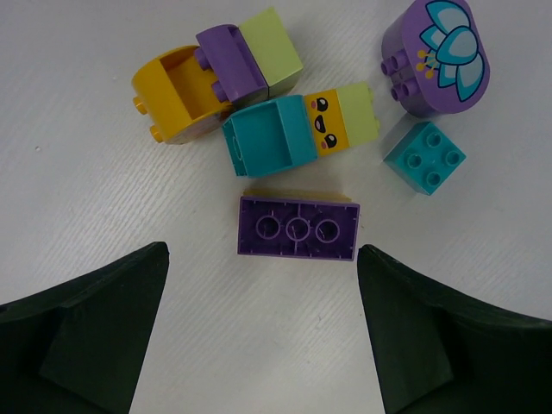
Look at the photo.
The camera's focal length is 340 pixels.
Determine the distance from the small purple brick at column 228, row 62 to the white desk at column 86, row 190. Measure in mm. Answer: 131
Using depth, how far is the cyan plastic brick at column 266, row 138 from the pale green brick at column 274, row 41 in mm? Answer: 45
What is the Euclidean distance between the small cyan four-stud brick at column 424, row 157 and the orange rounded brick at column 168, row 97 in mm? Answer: 145
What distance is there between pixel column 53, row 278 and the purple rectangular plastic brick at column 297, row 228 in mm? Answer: 170
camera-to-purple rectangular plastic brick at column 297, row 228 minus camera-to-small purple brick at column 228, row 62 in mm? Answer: 40
